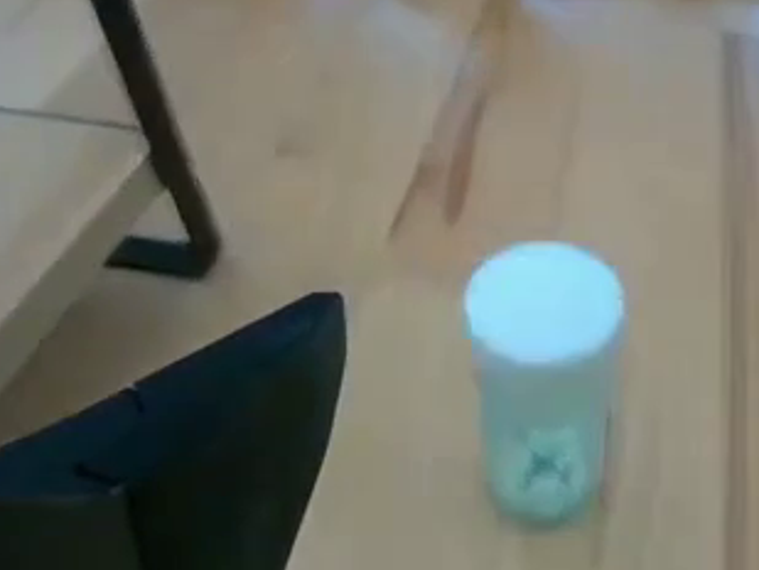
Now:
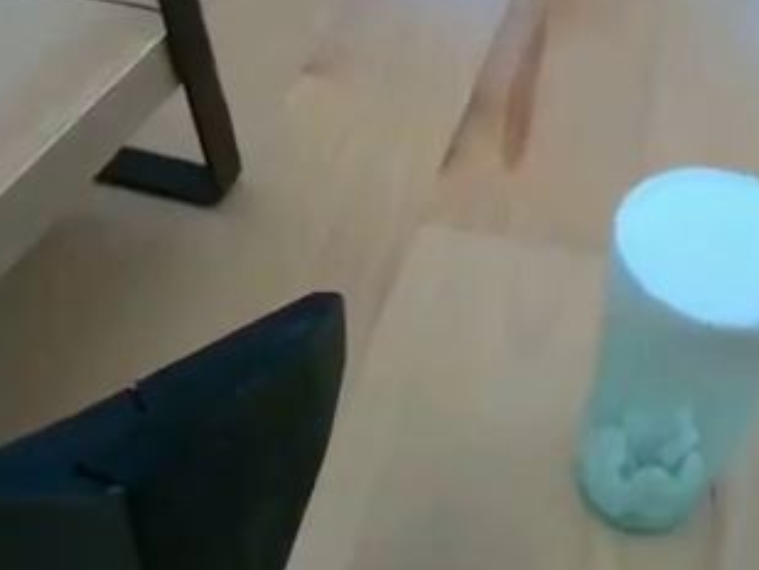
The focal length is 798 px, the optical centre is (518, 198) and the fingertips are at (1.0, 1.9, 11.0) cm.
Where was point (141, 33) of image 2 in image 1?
[127, 151]
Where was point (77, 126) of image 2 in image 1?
[80, 236]
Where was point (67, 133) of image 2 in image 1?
[73, 242]
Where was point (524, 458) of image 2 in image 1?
[452, 474]
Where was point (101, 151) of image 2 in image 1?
[106, 245]
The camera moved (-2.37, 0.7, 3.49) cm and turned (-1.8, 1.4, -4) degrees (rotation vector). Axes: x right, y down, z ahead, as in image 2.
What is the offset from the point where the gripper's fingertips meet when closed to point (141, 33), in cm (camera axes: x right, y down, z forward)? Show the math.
Match in image 1: (127, 151)
Lens distortion: small
Without the rotation = (127, 151) rotated by (1.8, -1.4, 4) degrees = (107, 97)
Parallax in y = 97 - 33 = 64 px
Pixels from centre = 97 - 198 = -101 px
Depth = (focal length · move down - pixels from centre · move ahead) / parallax = (798 · 0.7 - (-101) · 3.49) / 64 = (558.6 - (-352.49)) / 64 = 911.09 / 64 = 14.2 cm
Right of the camera = (x - centre x) · depth / focal length = (141 - 518) · 14.2 / 798 = -6.7 cm
Down from the camera = (y - centre y) · depth / focal length = (33 - 198) · 14.2 / 798 = -2.9 cm
Offset = (right, down, depth) - fingertips = (-6.7, -2.9, 14.2) - (1.0, 1.9, 11.0) = (-7.7, -4.8, 3.2) cm
Between the fingers? no
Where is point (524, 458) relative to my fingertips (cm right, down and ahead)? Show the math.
Match in image 1: (452, 474)
Lens distortion: small
Without the rotation = (452, 474) rotated by (1.8, -1.4, 4) degrees = (415, 441)
Parallax in x = 415 - 524 = -109 px
Pixels from centre = 415 - 518 = -103 px
Depth = (focal length · move right - pixels from centre · move ahead) / parallax = (798 · (-2.37) - (-103) · 3.49) / (-109) = (-1891.26 - (-359.47)) / (-109) = -1531.79 / (-109) = 14.1 cm
Right of the camera = (x - centre x) · depth / focal length = (524 - 518) · 14.1 / 798 = 0.1 cm
Down from the camera = (y - centre y) · depth / focal length = (458 - 198) · 14.1 / 798 = 4.6 cm
Offset = (right, down, depth) - fingertips = (0.1, 4.6, 14.1) - (1.0, 1.9, 11.0) = (-0.9, 2.7, 3.1) cm
Between the fingers? no
